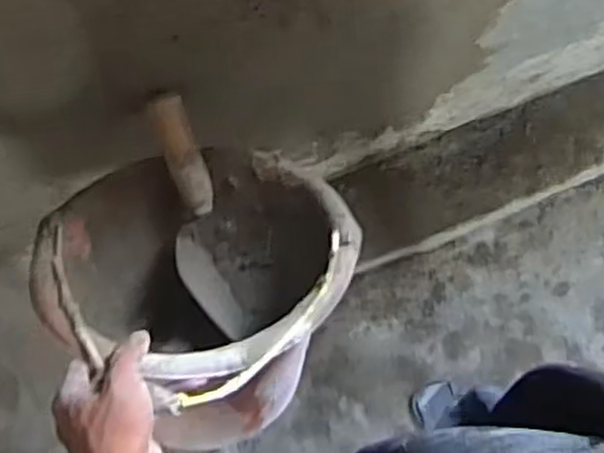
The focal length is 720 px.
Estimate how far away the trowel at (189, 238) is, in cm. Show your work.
Edge pixels: (165, 92), (228, 338)
Physical size ≈ 27.0 cm
Size in pixels = √((228 - 165)² + (338 - 92)²) = 254 px
Distance = focal length · physical size / size in pixels = 720 · 27.0 / 254 = 76.5 cm
